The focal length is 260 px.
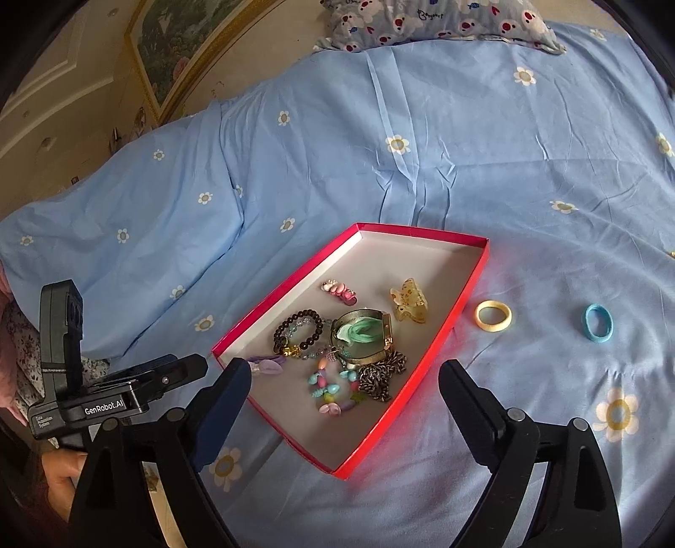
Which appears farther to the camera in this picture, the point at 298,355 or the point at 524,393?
the point at 298,355

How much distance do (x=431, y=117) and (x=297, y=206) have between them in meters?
0.383

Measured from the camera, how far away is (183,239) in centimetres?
65.0

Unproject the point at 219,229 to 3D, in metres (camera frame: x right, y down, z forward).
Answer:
(-0.377, -0.182, 0.714)

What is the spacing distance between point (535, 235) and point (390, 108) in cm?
38.6

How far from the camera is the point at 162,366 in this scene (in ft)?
0.474

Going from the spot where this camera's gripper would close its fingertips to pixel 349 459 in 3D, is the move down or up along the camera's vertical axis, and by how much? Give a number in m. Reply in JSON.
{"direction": "down", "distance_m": 0.072}

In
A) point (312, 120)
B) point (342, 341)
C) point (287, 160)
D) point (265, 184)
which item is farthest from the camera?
point (265, 184)

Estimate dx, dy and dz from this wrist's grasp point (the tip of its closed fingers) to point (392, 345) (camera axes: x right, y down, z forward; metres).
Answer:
(0.041, 0.011, 0.087)

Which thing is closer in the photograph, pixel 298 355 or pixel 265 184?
pixel 298 355

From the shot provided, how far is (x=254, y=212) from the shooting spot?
2.427 feet

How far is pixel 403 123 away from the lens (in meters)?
0.436

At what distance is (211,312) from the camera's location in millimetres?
470

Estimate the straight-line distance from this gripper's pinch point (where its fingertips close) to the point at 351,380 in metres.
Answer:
0.099

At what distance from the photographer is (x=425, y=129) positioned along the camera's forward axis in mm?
423

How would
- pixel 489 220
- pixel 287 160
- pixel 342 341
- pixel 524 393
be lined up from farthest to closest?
pixel 287 160 → pixel 489 220 → pixel 342 341 → pixel 524 393

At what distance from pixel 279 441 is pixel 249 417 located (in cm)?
5.0

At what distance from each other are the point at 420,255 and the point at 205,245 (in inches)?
24.27

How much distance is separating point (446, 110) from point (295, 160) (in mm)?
385

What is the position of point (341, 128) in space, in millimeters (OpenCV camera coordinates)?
(-3, -353, 491)

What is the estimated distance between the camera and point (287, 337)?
0.946 ft

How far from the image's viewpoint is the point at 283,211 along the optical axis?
2.149 feet

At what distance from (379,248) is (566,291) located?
260 millimetres

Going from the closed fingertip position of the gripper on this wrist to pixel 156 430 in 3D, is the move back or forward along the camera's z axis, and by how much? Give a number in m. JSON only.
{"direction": "back", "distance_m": 0.073}

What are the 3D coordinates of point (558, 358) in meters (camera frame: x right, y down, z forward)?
(0.171, 0.055, 0.148)

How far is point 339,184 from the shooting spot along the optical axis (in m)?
0.539

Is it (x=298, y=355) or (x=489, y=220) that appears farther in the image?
(x=489, y=220)
